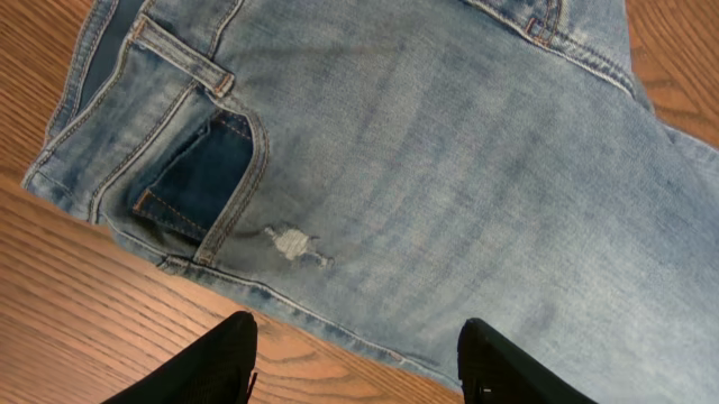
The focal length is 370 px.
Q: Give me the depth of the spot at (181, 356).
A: about 6.7 cm
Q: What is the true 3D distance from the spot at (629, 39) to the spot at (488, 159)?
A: about 11.5 cm
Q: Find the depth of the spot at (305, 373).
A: about 24.8 cm
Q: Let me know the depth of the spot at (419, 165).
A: about 22.1 cm
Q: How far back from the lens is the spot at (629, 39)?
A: about 22.4 cm
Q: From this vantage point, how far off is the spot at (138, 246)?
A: about 21.1 cm
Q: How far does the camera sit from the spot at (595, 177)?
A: about 24.0 cm
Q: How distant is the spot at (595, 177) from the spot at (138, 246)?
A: about 29.0 cm
